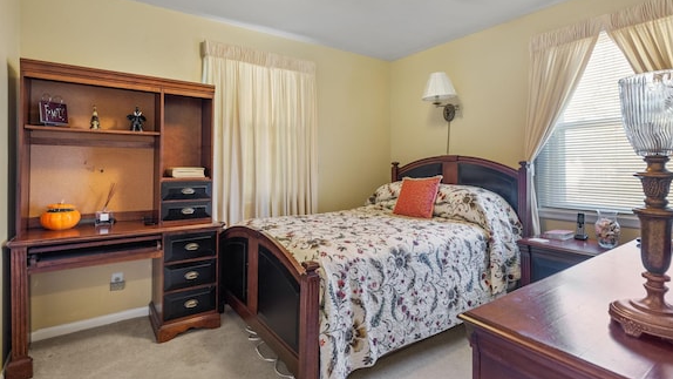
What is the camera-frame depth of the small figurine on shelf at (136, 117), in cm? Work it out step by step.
Edges: (136, 107), (136, 131)
True size parallel to the image plane: about 19.8 cm
Size in the image = 131 - 107 = 24 px
Focal length: about 350 px
Depth = focal length * true size / size in the image = 350 * 19.8 / 24 = 288.8 cm
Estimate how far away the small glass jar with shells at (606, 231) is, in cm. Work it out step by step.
Edges: (607, 211), (607, 248)
True size parallel to the image plane: about 26.2 cm
Size in the image = 248 - 211 = 37 px
Depth = focal length * true size / size in the image = 350 * 26.2 / 37 = 247.8 cm
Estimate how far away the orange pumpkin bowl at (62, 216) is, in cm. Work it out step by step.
Edges: (39, 216), (80, 216)
True size parallel to the image plane: about 28.6 cm
Size in the image = 80 - 39 = 41 px
Depth = focal length * true size / size in the image = 350 * 28.6 / 41 = 244.1 cm
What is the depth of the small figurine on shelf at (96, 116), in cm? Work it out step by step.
Edges: (94, 106), (94, 130)
True size parallel to the image plane: about 18.0 cm
Size in the image = 130 - 106 = 24 px
Depth = focal length * true size / size in the image = 350 * 18.0 / 24 = 262.5 cm
